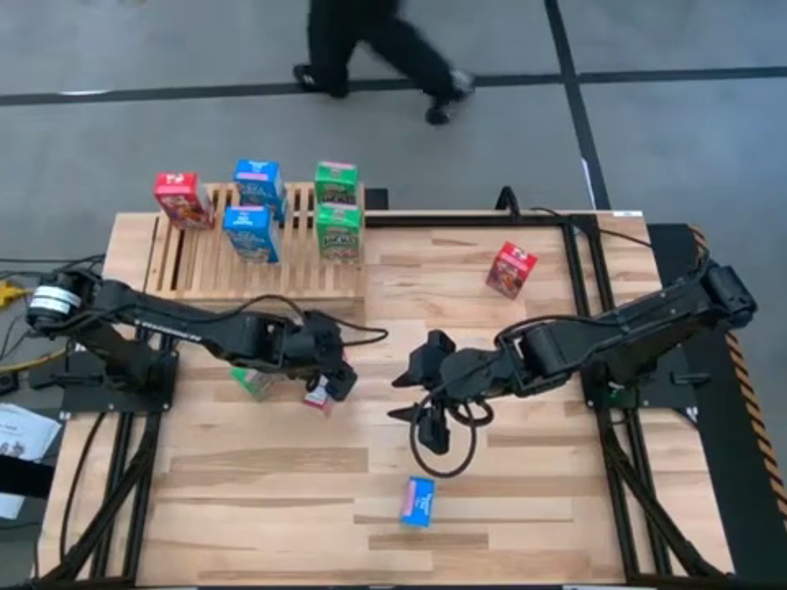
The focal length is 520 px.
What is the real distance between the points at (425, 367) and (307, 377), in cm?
26.4
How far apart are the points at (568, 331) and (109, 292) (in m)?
0.581
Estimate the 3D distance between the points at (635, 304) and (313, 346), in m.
0.423
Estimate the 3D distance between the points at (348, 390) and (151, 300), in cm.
33.6
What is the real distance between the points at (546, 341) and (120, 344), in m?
0.653
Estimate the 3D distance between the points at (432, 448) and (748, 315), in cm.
43.8
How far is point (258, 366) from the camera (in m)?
0.744
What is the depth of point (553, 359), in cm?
64.3
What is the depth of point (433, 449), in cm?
69.9
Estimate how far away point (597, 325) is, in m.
0.652
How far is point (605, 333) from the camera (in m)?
0.646
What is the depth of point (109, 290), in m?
0.661
